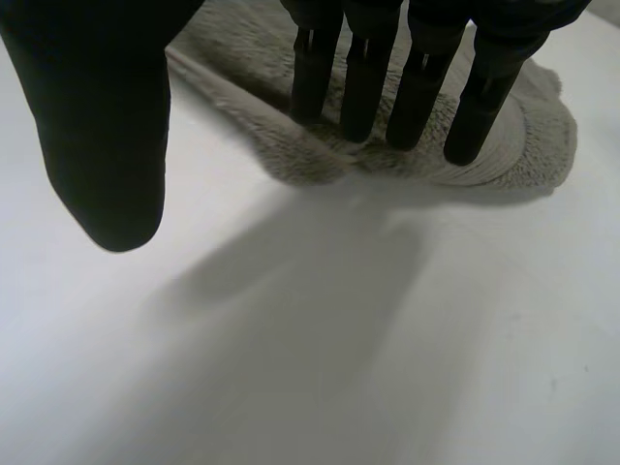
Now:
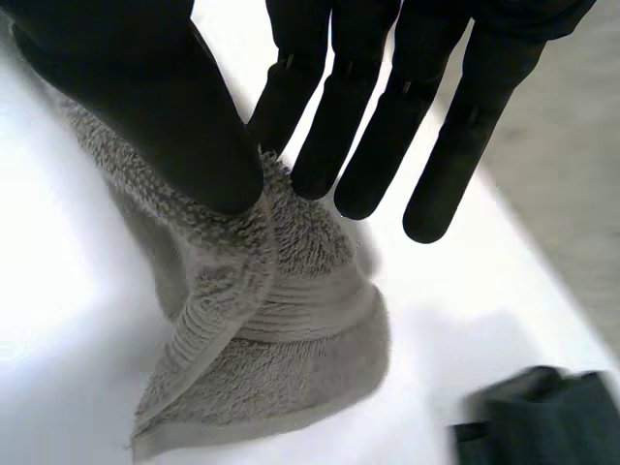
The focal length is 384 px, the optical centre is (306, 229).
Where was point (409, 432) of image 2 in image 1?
out of view
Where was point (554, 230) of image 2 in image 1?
out of view
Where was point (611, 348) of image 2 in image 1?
out of view
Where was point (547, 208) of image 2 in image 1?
out of view
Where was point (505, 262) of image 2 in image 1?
out of view
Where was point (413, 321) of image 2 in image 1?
[592, 136]
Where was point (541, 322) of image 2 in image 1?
out of view
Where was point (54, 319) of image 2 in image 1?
[278, 189]
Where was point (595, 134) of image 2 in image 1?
out of view
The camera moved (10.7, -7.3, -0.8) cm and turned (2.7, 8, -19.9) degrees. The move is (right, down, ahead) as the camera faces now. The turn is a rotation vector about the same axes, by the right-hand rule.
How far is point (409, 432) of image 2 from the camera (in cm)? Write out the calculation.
Match in image 1: out of view, so can't triangulate
Depth ≈ 30.9 cm
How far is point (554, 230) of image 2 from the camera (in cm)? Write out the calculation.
Match in image 1: out of view, so can't triangulate
Depth ≈ 58.7 cm
